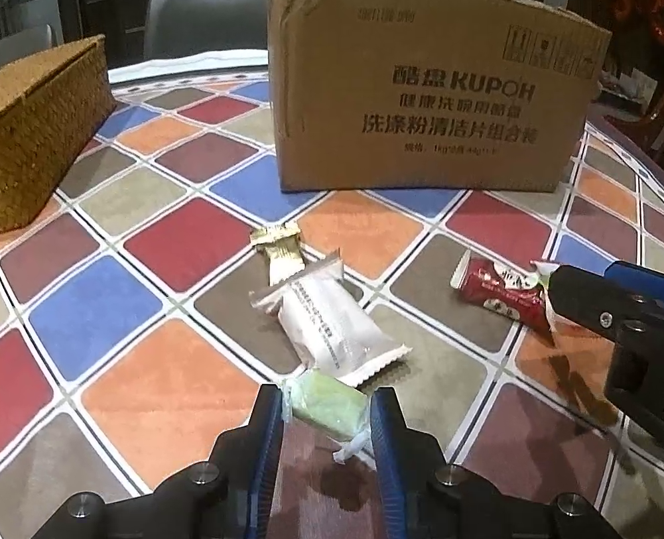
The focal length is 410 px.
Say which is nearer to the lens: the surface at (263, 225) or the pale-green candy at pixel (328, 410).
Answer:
The pale-green candy at pixel (328, 410)
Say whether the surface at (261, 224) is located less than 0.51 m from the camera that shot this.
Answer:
Yep
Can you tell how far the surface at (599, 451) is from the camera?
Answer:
~0.151 m
